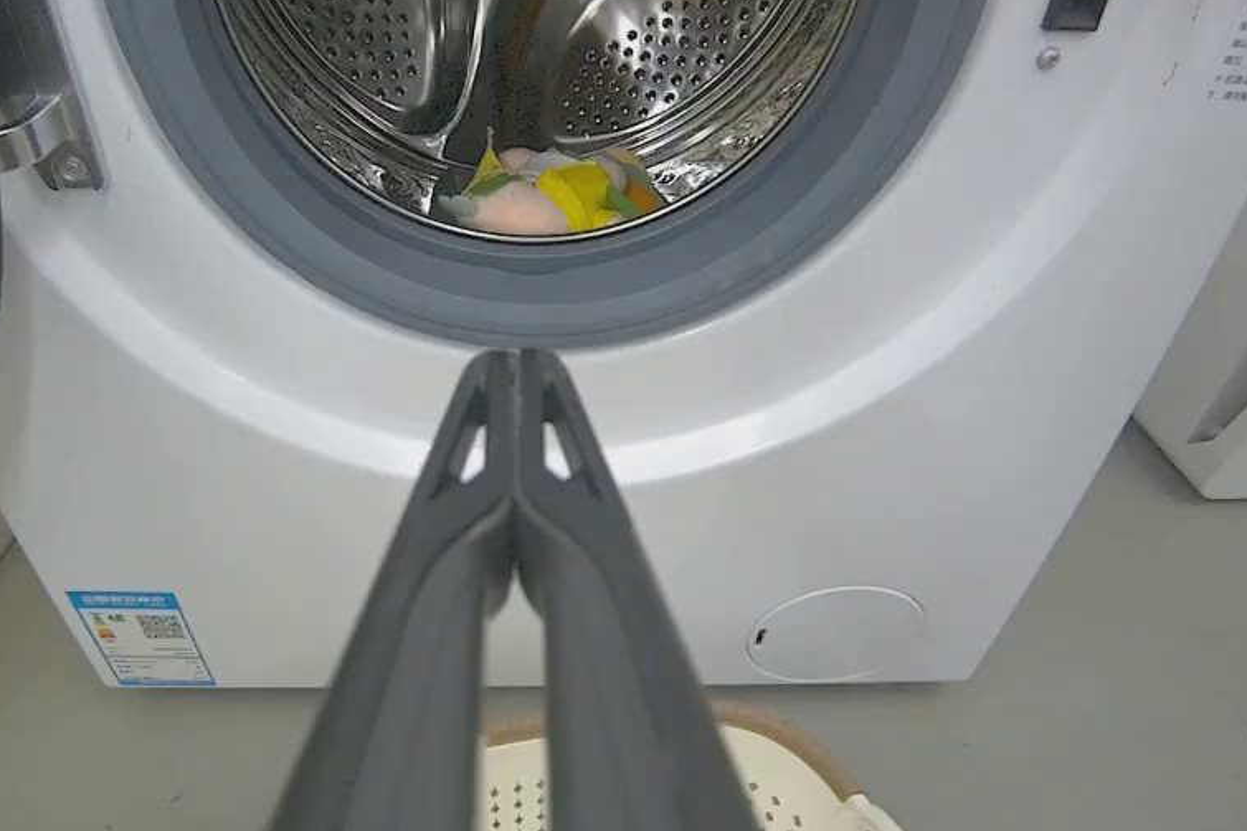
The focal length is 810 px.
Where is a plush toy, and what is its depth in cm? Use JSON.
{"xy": [550, 192], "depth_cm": 46.9}
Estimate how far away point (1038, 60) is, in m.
0.321
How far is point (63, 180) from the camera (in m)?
0.349
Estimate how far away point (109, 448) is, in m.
0.421
